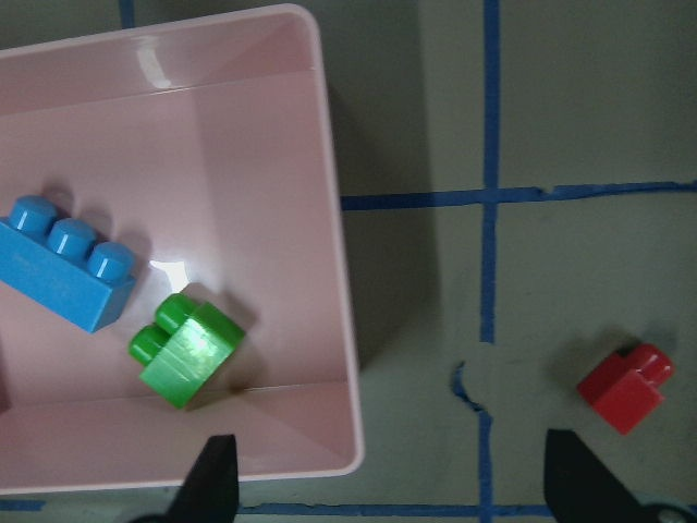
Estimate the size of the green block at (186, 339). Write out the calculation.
Real size ≈ 6.9 cm
Edges: (149, 385), (214, 307)
Size in pixels = √((214 − 149)² + (385 − 307)²) = 102 px
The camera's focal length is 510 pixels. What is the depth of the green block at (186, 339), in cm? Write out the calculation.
Distance from the camera = focal length × real size / size in pixels = 510 × 6.9 / 102 = 34.5 cm
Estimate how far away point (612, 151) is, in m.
0.330
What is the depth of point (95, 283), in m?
0.339
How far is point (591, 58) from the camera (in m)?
0.321
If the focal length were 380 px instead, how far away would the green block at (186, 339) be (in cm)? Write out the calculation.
Distance from the camera = focal length × real size / size in pixels = 380 × 6.9 / 102 = 25.7 cm
